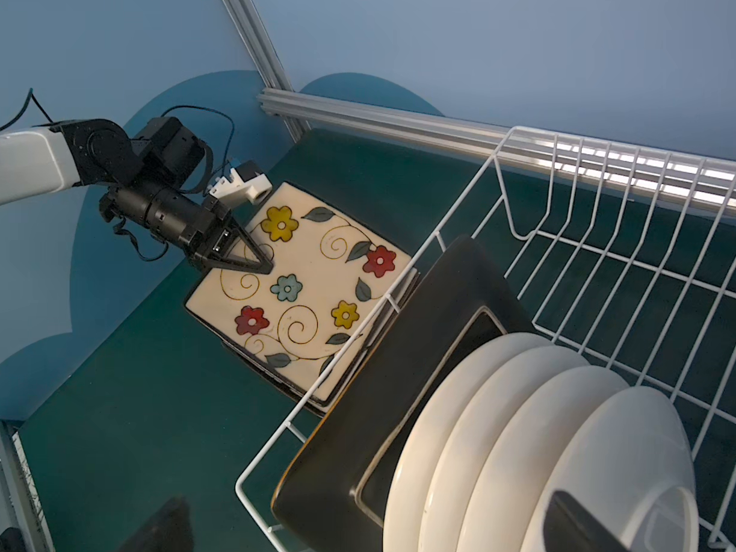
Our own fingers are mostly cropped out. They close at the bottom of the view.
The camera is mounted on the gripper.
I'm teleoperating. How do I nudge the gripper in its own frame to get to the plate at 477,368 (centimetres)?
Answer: Right 7.2 centimetres, down 6.2 centimetres, forward 13.9 centimetres
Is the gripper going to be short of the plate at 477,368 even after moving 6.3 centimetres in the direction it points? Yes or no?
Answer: Yes
